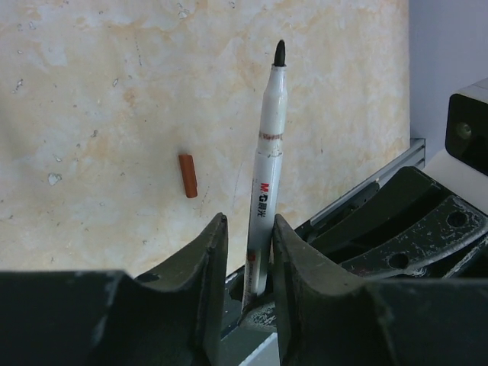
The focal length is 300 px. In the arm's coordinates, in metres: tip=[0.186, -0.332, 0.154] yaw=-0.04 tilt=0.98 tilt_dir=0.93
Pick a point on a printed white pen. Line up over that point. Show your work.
Printed white pen: pixel (268, 156)
Where the gripper would land: (145, 191)
Offset right in the image ~ -0.019 m (as if seen from straight overhead; perspective puts the point's pixel right of the landing spot)
Offset up in the image ~ 0.033 m
Image right, in the arm's axes = (cos(yaw), sin(yaw)) = (cos(-0.04), sin(-0.04)) = (0.999, -0.040)
Image up, in the arm's axes = (-sin(yaw), cos(yaw)) = (0.040, 0.999)
Move = offset right * image right + offset up * image up = -0.019 * (0.999, -0.040) + 0.033 * (0.040, 0.999) = (-0.018, 0.034) m
Goal = tip + move = (0.186, -0.332) + (-0.018, 0.034) = (0.168, -0.298) m
Distance to move = sqrt((-0.018)**2 + 0.034**2) = 0.038 m
Already lined up (within 0.02 m)? 0.038 >= 0.02, so no
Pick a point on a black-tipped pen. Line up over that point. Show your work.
Black-tipped pen: pixel (280, 52)
Where the gripper would land: (145, 191)
Offset right in the image ~ -0.018 m (as if seen from straight overhead; perspective puts the point's pixel right of the landing spot)
Offset up in the image ~ 0.068 m
Image right, in the arm's axes = (cos(yaw), sin(yaw)) = (cos(-0.04), sin(-0.04)) = (0.999, -0.040)
Image up, in the arm's axes = (-sin(yaw), cos(yaw)) = (0.040, 0.999)
Move = offset right * image right + offset up * image up = -0.018 * (0.999, -0.040) + 0.068 * (0.040, 0.999) = (-0.015, 0.069) m
Goal = tip + move = (0.186, -0.332) + (-0.015, 0.069) = (0.171, -0.263) m
Distance to move = sqrt((-0.015)**2 + 0.069**2) = 0.071 m
Already lined up (within 0.02 m)? 0.071 >= 0.02, so no
